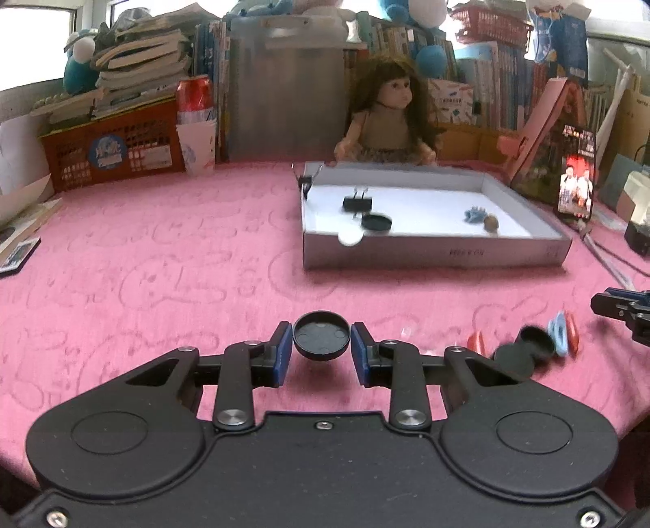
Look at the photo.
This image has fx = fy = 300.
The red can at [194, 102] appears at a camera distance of 17.1 inches.
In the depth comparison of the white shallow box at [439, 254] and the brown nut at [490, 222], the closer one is the white shallow box.
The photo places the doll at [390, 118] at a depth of 19.7 inches.
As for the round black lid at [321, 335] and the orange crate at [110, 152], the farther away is the orange crate.
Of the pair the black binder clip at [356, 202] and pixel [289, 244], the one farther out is the black binder clip at [356, 202].
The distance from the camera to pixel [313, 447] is 2.0 inches.
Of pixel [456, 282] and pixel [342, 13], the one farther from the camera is pixel [342, 13].
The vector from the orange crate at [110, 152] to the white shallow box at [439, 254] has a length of 25.5 inches.
